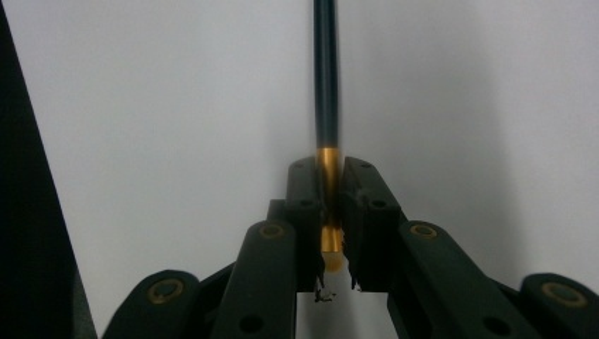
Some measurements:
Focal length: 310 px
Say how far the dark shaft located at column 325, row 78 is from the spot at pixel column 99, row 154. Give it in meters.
The distance is about 0.085 m.
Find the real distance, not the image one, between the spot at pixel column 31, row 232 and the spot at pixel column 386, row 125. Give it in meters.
Around 0.138 m, point to point.
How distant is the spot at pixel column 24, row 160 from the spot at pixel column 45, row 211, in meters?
~0.020 m
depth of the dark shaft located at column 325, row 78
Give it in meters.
It's roughly 0.100 m from the lens.
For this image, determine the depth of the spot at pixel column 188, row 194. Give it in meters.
About 0.111 m.
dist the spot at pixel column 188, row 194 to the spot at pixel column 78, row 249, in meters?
0.046 m or so.
